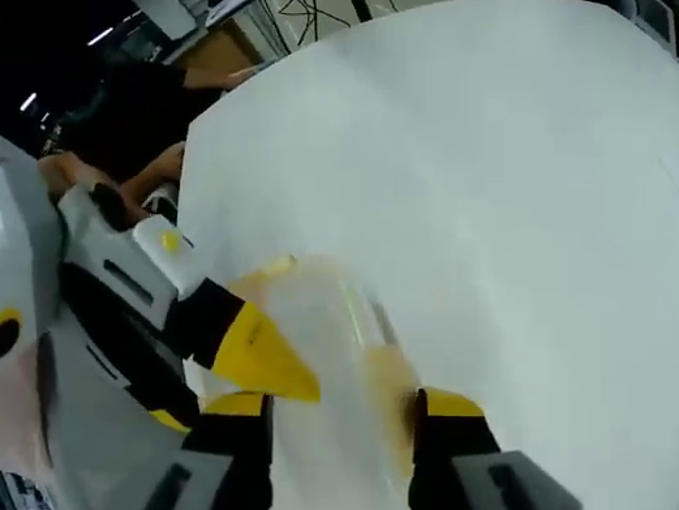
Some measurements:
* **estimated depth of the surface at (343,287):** 0.205 meters
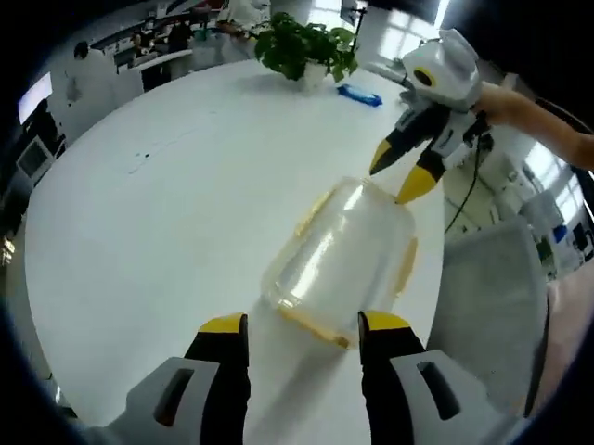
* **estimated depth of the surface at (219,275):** 0.208 meters
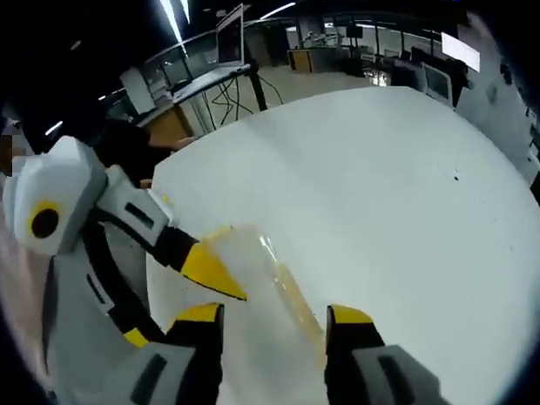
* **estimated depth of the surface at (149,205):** 0.099 meters
